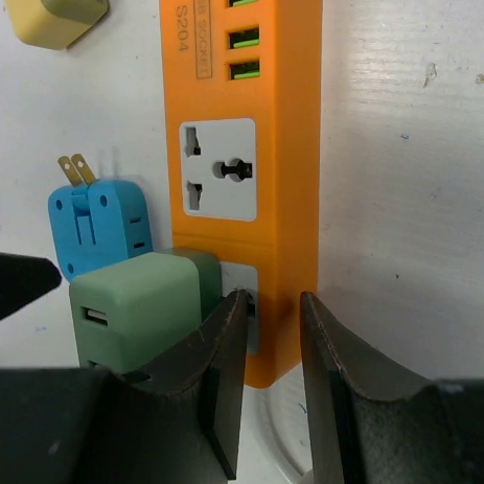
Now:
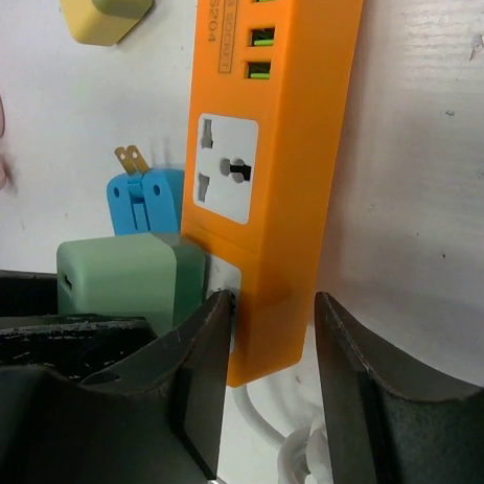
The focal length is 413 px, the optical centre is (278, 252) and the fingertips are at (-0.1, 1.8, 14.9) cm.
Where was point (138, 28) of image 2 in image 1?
[91, 34]
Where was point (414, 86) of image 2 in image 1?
[370, 109]
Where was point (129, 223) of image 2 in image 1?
[72, 237]
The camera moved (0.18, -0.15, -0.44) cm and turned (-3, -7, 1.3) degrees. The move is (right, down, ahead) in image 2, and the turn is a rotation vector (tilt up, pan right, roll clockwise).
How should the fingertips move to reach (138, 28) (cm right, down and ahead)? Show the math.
Same point in image 1: (91, 34)
Lens distortion: small
With the camera's turn undone = (91, 34) rotated by (3, 7, -1.3) degrees = (140, 20)
Parallax in y = 20 - 28 = -8 px, too small to triangulate
Depth ≈ 21.5 cm
Right of the camera ≈ -7.4 cm
Down from the camera ≈ -11.8 cm
From the fingertips = (right, down, depth) - fingertips = (-7.4, -11.8, 21.5) - (-0.1, 1.8, 14.9) = (-7.3, -13.6, 6.6) cm
If I closed now, would that point be between the fingertips? no
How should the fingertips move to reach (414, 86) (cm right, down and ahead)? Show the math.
Same point in image 1: (370, 109)
Lens distortion: small, but the point shifts too little to triangulate reliably
Depth ≈ 13.8 cm
Right of the camera = (x - centre x) · depth / focal length = (414 - 278) · 13.8 / 413 = 4.5 cm
Down from the camera = (y - centre y) · depth / focal length = (86 - 252) · 13.8 / 413 = -5.5 cm
From the fingertips = (right, down, depth) - fingertips = (4.5, -5.5, 13.8) - (-0.1, 1.8, 14.9) = (4.6, -7.3, -1.1) cm
If I closed now, would that point be between the fingertips? no
